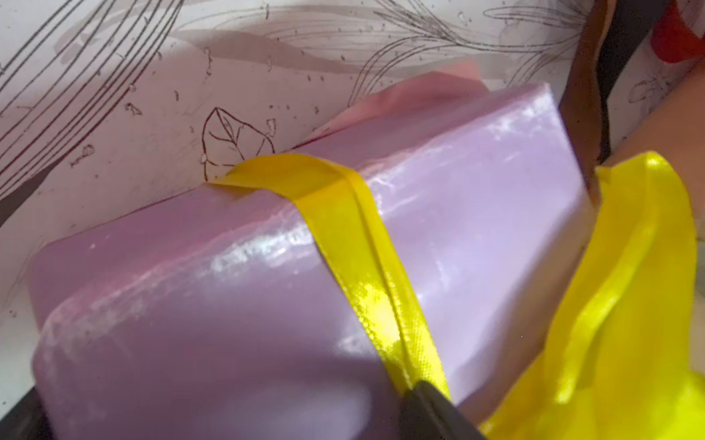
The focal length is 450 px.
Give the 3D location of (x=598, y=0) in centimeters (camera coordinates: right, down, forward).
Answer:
(11.7, -10.3, 24.7)

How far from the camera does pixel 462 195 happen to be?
0.111 m

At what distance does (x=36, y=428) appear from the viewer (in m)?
0.073

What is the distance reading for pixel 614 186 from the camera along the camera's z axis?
0.439ft

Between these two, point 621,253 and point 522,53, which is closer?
point 621,253

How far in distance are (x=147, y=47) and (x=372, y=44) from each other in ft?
0.307

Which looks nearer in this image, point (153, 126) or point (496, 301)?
point (496, 301)

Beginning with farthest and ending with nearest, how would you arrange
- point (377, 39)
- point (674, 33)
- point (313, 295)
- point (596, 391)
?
point (674, 33) → point (377, 39) → point (596, 391) → point (313, 295)

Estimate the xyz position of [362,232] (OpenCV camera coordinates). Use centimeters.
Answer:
(0.1, 0.2, 9.6)

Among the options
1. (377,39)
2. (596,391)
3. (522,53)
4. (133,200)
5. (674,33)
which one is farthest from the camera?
(674,33)

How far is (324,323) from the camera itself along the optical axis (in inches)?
3.62

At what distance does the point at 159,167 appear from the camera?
0.485 ft

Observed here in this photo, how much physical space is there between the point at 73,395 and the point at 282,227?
45 millimetres

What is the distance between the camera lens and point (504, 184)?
0.118 meters

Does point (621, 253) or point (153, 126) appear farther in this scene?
point (153, 126)

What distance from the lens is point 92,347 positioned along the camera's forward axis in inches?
2.76

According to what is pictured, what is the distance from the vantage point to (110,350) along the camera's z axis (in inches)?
2.82

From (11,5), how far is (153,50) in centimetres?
4.9

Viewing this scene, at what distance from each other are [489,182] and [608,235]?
0.033 m

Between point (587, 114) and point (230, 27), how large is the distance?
0.175m

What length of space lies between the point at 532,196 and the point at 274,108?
0.092 m

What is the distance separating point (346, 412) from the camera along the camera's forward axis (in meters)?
0.095

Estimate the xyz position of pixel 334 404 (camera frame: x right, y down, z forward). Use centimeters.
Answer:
(-0.5, 3.3, 9.3)
